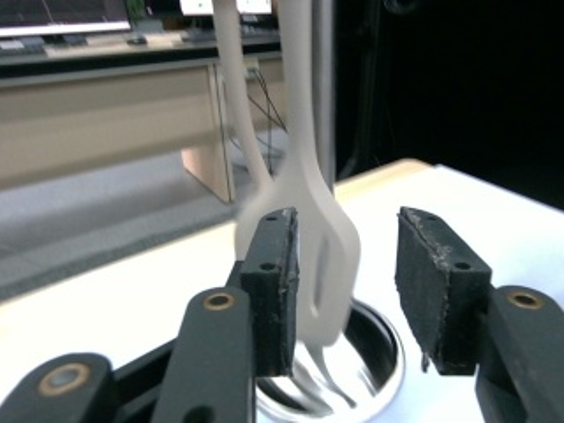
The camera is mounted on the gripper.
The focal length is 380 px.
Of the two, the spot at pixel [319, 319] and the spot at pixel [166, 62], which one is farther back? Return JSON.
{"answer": "spot at pixel [166, 62]"}
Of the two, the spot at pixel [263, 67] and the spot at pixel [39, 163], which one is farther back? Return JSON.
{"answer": "spot at pixel [263, 67]"}
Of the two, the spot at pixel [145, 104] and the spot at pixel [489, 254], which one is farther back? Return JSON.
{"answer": "spot at pixel [145, 104]"}
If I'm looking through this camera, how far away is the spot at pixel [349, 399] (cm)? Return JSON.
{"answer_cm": 28.7}
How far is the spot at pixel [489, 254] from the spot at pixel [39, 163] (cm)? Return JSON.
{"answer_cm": 142.4}
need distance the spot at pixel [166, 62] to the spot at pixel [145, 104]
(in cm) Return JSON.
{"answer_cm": 49.1}
